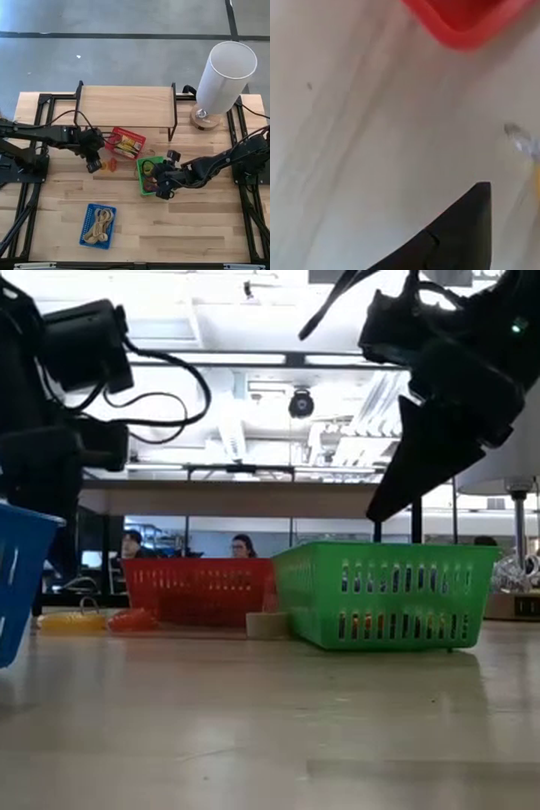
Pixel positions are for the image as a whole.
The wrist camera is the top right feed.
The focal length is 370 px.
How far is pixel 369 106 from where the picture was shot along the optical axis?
151 millimetres

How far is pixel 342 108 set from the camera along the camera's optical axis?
15.3cm

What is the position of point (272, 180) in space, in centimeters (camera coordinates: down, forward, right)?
(1.8, 15.7, -4.9)

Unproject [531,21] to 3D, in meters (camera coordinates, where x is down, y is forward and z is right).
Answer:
(-0.046, 0.141, 0.050)

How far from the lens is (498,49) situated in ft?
0.470

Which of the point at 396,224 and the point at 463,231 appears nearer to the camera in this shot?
the point at 463,231

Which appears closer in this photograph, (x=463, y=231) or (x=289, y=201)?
(x=463, y=231)

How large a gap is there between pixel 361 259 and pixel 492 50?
0.318 feet

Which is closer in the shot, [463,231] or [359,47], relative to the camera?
[463,231]

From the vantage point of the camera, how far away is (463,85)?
0.477ft

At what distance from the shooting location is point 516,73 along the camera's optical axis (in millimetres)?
142

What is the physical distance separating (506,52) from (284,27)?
3.37 inches

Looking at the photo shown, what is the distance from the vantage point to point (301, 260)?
155 millimetres

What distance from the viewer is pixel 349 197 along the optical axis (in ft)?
0.499

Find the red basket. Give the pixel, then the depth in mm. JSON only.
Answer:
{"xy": [460, 5], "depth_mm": 139}

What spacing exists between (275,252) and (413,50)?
0.094 metres

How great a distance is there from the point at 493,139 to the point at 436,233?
77 mm

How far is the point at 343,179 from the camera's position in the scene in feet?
0.500
